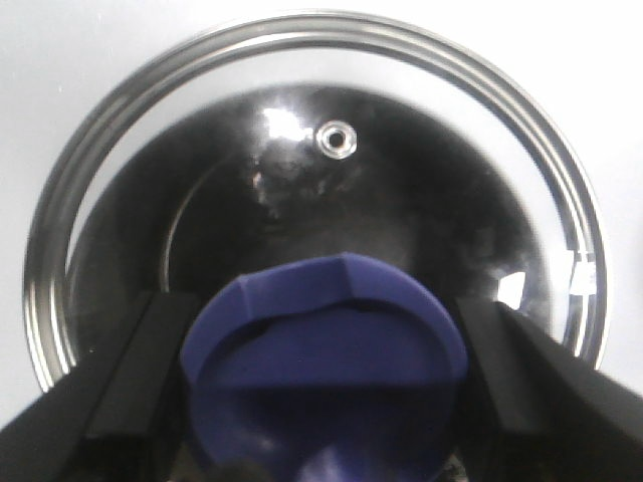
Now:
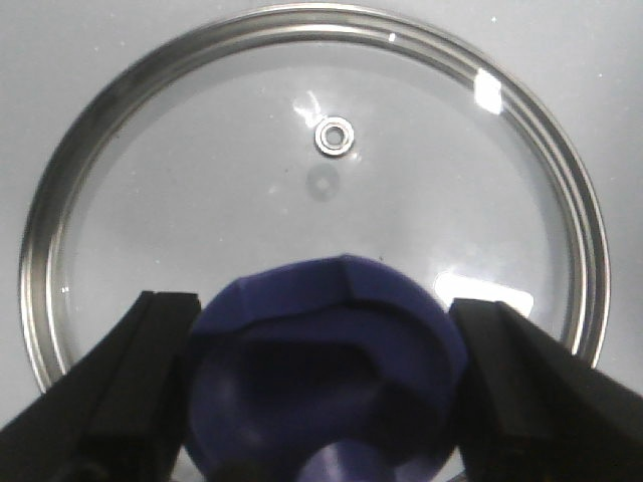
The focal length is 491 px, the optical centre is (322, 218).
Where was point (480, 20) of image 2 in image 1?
out of view
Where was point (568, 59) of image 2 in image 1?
[17, 198]
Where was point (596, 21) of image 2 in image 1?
[24, 174]
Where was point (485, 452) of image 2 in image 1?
on the gripper
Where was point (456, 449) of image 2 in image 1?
on the gripper
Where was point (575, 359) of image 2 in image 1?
on the gripper
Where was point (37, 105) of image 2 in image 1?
out of view
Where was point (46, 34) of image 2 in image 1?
out of view
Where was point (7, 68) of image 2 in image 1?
out of view
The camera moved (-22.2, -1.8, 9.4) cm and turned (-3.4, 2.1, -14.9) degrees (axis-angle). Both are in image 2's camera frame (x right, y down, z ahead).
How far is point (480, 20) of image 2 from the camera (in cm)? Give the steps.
In image 1: out of view, so can't triangulate
Depth by eye ≈ 14.2 cm
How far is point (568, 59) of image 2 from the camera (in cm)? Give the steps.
In image 1: (17, 198)
Lens distortion: small
With the camera's turn undone = (17, 198) rotated by (3.4, -2.1, 14.9) degrees = (9, 85)
Shift in x = 9 - 568 = -559 px
Pixels from centre = 9 - 322 = -313 px
Depth = (focal length * move right - pixels from centre * move ahead) / shift = (491 * (-22.2) - (-313) * 9.4) / (-559) = (-10900.2 - (-2942.2)) / (-559) = -7958 / (-559) = 14.2 cm
